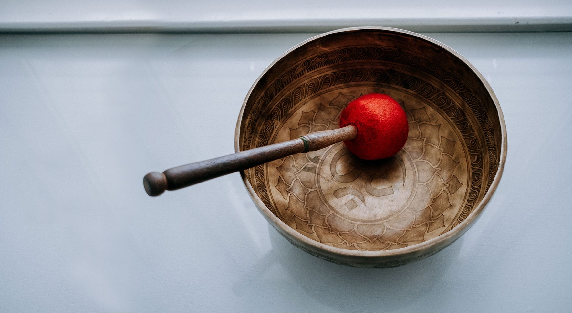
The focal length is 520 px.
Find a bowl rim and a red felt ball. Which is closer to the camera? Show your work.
Bowl rim: at (397, 250), depth: about 37.2 cm
Red felt ball: at (376, 126), depth: about 47.2 cm
Comparison: 37.2 < 47.2
Closer: bowl rim
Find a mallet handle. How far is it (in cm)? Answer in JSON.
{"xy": [241, 161], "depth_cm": 40.2}
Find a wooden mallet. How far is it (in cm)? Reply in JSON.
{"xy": [356, 132], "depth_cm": 48.3}
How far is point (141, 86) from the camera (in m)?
0.61
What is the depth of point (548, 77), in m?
0.57
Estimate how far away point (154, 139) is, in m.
0.57
